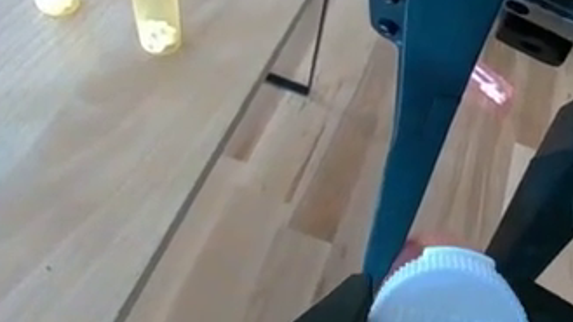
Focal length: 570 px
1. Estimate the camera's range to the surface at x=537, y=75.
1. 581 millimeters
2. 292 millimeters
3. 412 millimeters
1
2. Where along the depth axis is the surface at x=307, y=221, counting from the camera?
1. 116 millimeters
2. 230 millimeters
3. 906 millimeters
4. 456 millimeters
4
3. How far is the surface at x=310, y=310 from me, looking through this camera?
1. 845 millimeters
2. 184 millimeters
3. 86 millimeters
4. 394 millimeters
3
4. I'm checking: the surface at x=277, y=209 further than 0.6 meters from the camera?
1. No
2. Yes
1
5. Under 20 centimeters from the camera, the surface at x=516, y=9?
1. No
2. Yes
2
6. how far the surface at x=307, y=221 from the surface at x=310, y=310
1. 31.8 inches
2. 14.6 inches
2
